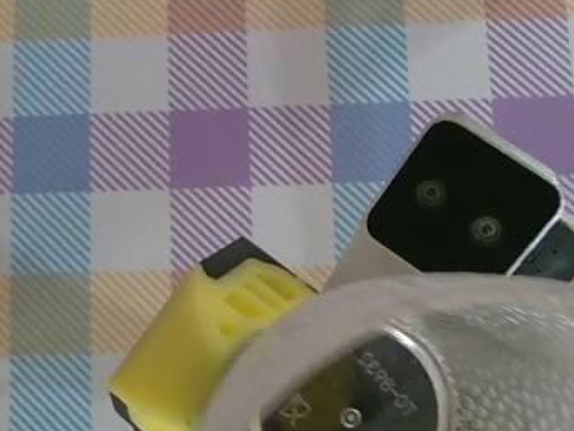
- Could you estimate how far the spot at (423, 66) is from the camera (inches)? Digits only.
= 29.3
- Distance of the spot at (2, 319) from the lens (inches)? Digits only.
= 26.9
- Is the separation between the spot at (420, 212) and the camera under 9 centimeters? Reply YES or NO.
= NO
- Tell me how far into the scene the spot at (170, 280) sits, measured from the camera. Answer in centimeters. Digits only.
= 70.1
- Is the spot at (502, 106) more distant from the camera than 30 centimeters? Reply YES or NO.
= YES
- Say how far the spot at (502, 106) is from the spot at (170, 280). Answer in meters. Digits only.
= 0.407
